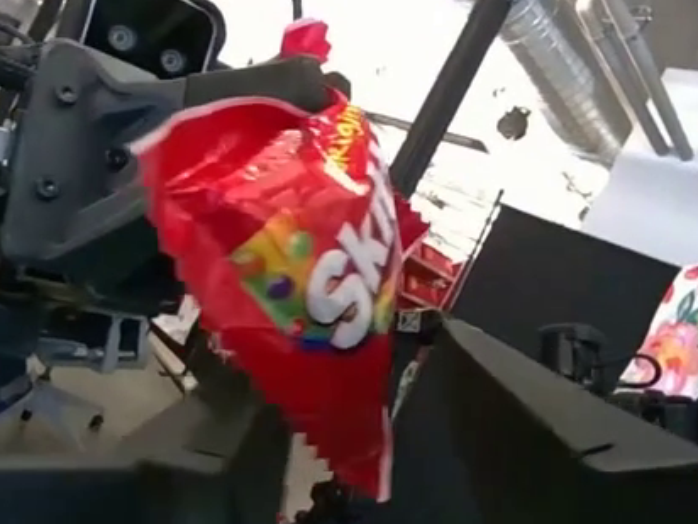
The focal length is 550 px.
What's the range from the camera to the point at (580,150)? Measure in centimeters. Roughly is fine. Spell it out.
Three hundred seventy-three centimetres

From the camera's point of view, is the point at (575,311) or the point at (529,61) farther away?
The point at (529,61)

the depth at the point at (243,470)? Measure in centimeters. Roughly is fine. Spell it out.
Six centimetres

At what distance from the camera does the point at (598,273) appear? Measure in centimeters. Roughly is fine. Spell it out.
Two hundred twenty-five centimetres

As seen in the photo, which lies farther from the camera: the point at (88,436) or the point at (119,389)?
The point at (119,389)

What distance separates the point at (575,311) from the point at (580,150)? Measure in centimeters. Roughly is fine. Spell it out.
One hundred ninety centimetres

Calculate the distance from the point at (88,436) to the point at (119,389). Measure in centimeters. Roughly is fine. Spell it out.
Fifty-one centimetres

